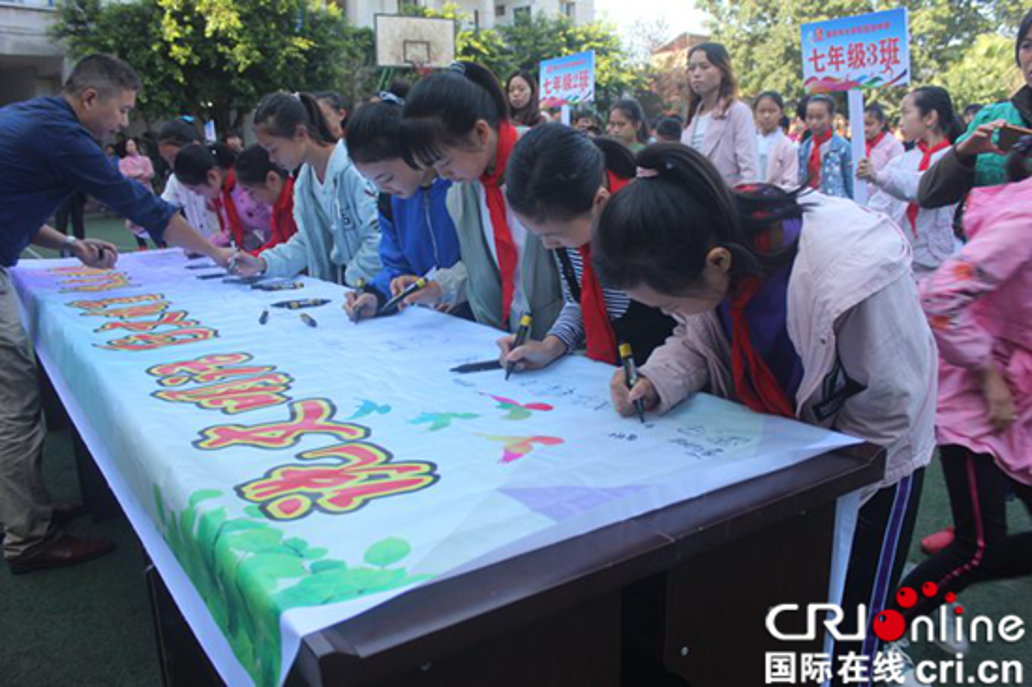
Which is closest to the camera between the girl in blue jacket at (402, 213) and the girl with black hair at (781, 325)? The girl with black hair
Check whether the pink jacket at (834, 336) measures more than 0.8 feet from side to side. Yes
